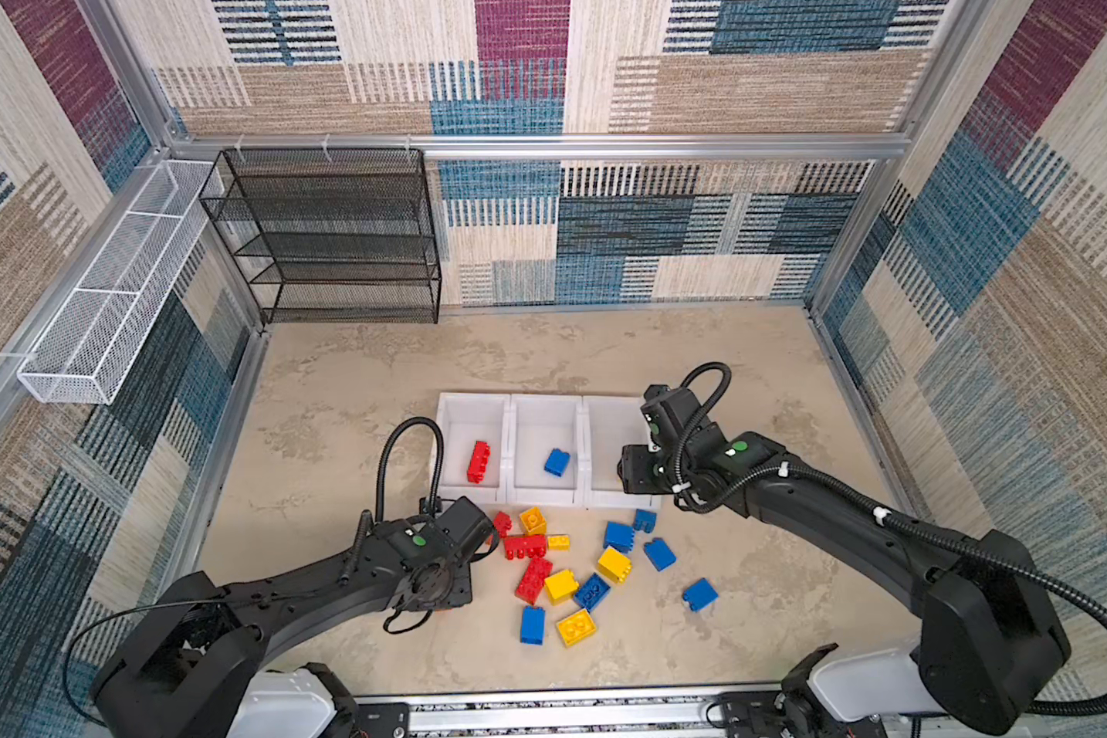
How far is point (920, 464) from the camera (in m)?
0.972
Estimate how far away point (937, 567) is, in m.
0.449
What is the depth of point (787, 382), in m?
1.112
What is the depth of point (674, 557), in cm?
88.8
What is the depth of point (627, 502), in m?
0.917
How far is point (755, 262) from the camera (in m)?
1.196
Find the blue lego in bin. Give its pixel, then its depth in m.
(557, 462), 0.996 m
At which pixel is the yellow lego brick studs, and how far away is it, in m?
(534, 523), 0.894 m
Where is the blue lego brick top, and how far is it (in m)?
(644, 521), 0.907 m
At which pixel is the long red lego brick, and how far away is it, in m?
(480, 451), 0.993 m
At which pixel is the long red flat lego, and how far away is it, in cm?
(519, 546), 87.8 cm
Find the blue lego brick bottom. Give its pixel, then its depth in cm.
(594, 590), 85.4 cm
